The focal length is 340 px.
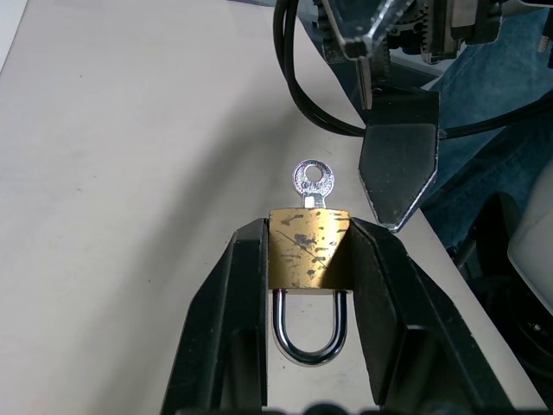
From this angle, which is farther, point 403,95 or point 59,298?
point 59,298

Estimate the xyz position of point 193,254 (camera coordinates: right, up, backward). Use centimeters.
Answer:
(-5.8, -3.2, -24.0)

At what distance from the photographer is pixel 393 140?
0.418 ft

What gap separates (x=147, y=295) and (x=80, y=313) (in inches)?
1.49

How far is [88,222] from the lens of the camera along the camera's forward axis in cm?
23.1

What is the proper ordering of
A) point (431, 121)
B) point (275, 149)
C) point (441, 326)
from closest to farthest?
point (441, 326) → point (431, 121) → point (275, 149)

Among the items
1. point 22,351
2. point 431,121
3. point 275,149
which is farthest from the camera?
point 275,149

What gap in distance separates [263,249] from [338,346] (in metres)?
0.042

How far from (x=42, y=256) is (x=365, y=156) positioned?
203mm

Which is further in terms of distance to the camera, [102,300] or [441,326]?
[102,300]

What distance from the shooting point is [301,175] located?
0.119m

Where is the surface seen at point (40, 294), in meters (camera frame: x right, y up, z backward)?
(-0.139, -0.050, -0.198)

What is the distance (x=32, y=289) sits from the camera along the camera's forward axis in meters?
0.198

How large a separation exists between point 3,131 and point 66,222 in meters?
0.097

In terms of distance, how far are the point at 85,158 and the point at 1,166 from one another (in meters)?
0.053

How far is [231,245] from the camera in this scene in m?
0.086

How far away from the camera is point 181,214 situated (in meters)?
0.258

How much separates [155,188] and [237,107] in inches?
5.64

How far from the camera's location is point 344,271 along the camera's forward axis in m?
0.095

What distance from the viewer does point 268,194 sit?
0.980 ft

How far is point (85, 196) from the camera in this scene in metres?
0.241

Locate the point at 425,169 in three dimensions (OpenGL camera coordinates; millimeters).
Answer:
(51, 13, -116)
